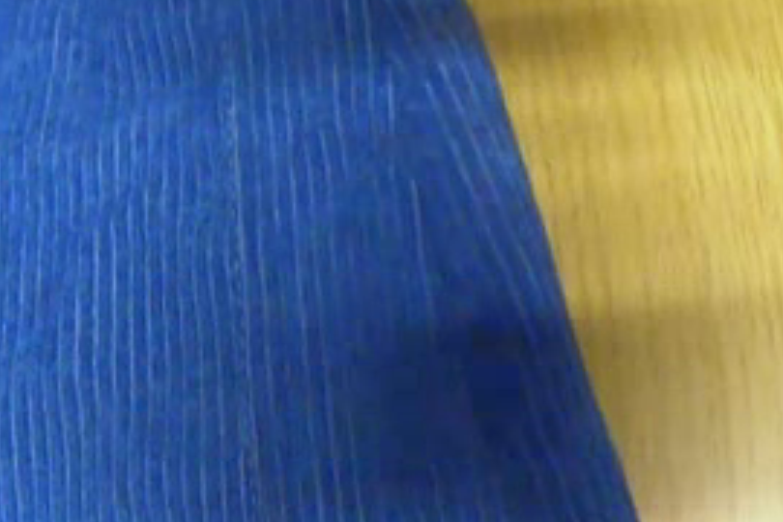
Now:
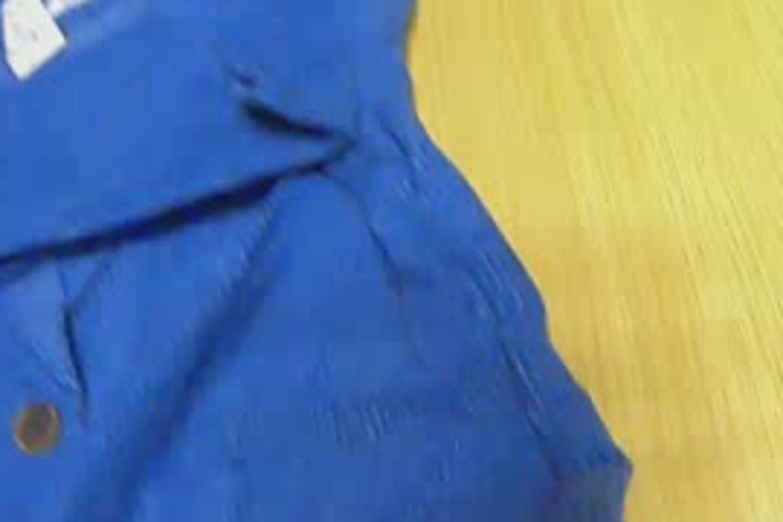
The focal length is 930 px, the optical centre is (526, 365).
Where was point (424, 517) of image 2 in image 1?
[145, 15]
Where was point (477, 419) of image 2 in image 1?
out of view
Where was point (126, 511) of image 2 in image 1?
out of view
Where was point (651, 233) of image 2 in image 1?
out of view
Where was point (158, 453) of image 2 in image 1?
out of view
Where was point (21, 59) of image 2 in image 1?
out of view
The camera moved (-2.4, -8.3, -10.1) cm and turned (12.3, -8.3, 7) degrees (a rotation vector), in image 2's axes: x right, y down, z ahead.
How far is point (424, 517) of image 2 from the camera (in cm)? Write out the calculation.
Same point in image 1: (145, 15)
Lens distortion: too large to triangulate
Depth by eye ≈ 27.6 cm
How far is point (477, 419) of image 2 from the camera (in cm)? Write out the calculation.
Same point in image 1: out of view, so can't triangulate
Depth by eye ≈ 28.5 cm
